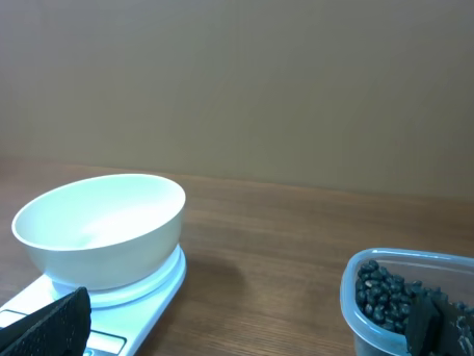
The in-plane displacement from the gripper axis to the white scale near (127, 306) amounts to 124 millimetres left and 168 millimetres down.
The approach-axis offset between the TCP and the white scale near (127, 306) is 174 millimetres.
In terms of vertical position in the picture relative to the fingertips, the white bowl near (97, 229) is further up.
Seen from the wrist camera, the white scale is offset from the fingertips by 124 millimetres left.
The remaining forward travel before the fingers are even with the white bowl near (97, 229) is 272 millimetres.
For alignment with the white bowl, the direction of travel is left.
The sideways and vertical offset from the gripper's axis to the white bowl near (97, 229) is 190 millimetres left and 143 millimetres down.
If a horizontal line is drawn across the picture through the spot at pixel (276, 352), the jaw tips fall above it.
